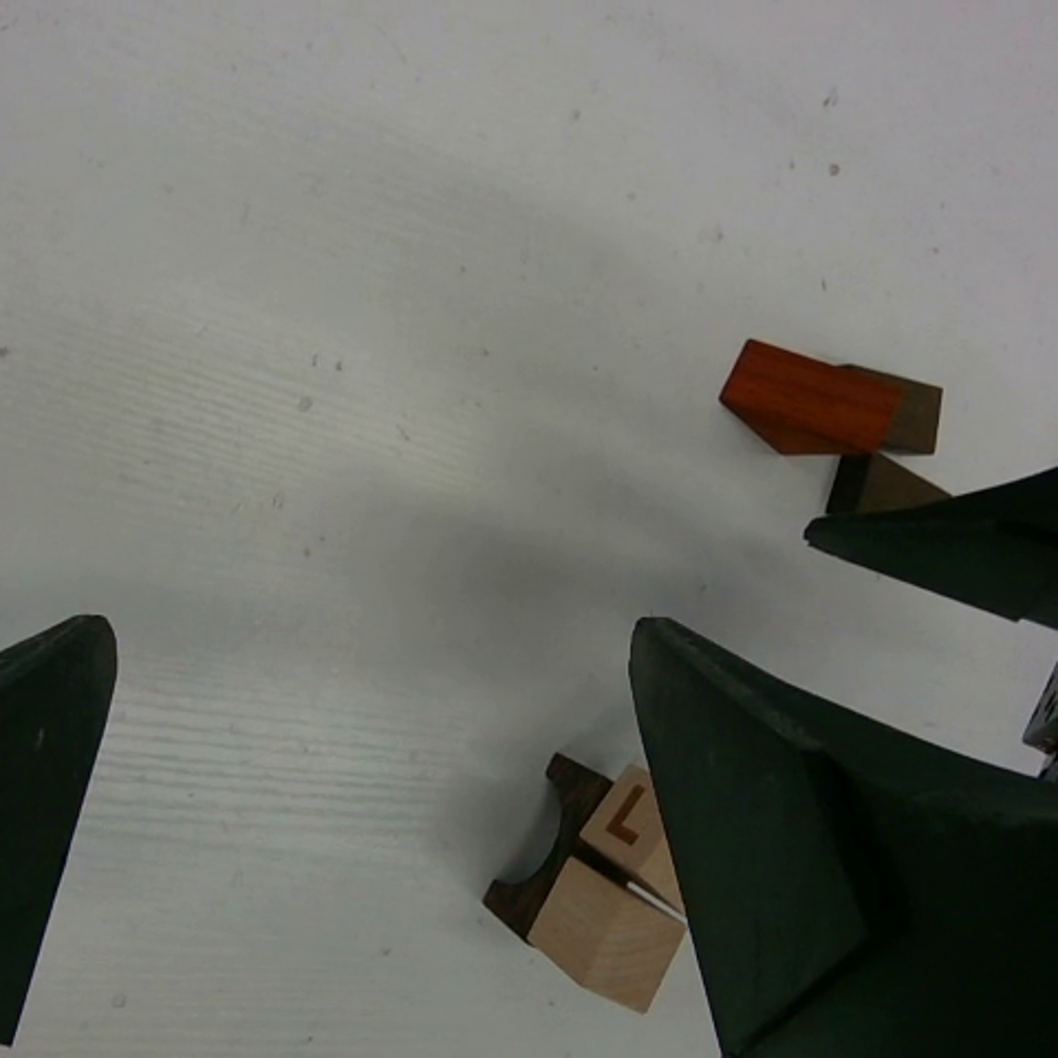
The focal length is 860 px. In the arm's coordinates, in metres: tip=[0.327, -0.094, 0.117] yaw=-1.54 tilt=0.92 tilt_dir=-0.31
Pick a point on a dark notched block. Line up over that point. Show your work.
Dark notched block: pixel (869, 483)
Going straight down, the gripper lands at: (218, 620)
Error right in the picture ≈ 0.263 m
Error up in the picture ≈ 0.049 m
Picture right, in the arm's axes = (cos(yaw), sin(yaw)) = (cos(-1.54), sin(-1.54)) = (0.031, -1.000)
Picture up, in the arm's axes = (-sin(yaw), cos(yaw)) = (1.000, 0.031)
Move = error right × picture right + error up × picture up = 0.263 × (0.031, -1.000) + 0.049 × (1.000, 0.031) = (0.057, -0.261) m
New position = tip + move = (0.327, -0.094) + (0.057, -0.261) = (0.384, -0.355) m
Length of the move = √(0.057² + (-0.261)²) = 0.267 m
Already lined up (within 0.02 m)? 0.267 ≥ 0.02, so no
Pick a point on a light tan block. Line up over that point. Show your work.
Light tan block: pixel (596, 926)
Going straight down, the gripper lands at: (218, 620)
Error right in the picture ≈ 0.105 m
Error up in the picture ≈ -0.092 m
Picture right, in the arm's axes = (cos(yaw), sin(yaw)) = (cos(-1.54), sin(-1.54)) = (0.031, -1.000)
Picture up, in the arm's axes = (-sin(yaw), cos(yaw)) = (1.000, 0.031)
Move = error right × picture right + error up × picture up = 0.105 × (0.031, -1.000) + (-0.092) × (1.000, 0.031) = (-0.089, -0.108) m
New position = tip + move = (0.327, -0.094) + (-0.089, -0.108) = (0.238, -0.202) m
Length of the move = √((-0.089)² + (-0.108)²) = 0.140 m
Already lined up (within 0.02 m)? 0.140 ≥ 0.02, so no
